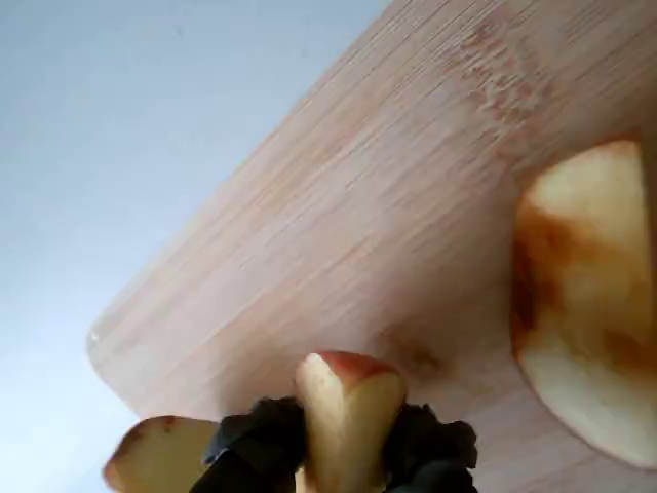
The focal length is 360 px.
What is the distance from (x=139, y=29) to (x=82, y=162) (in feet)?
0.178

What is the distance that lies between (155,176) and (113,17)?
0.181 ft

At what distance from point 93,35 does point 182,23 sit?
0.036m

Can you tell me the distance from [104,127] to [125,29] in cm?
3.5

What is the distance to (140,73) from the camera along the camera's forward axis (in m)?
0.128

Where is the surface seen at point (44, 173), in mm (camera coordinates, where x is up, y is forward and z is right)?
(40, 147, -105)

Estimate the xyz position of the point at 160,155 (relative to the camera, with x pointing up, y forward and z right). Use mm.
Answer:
(43, 133, -52)

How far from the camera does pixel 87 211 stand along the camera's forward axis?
147 mm

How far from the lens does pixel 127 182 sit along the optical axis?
139 millimetres

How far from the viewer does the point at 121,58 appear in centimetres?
12.8

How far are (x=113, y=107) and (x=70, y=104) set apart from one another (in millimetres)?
19

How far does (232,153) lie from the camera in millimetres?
126

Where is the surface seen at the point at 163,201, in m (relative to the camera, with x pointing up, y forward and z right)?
(0.026, 0.138, -0.053)

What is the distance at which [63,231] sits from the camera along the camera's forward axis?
152 mm

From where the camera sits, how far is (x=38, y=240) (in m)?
0.156

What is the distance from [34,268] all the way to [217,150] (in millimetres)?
105

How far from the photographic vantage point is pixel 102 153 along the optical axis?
13.9 centimetres

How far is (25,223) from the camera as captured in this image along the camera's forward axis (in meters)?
0.155
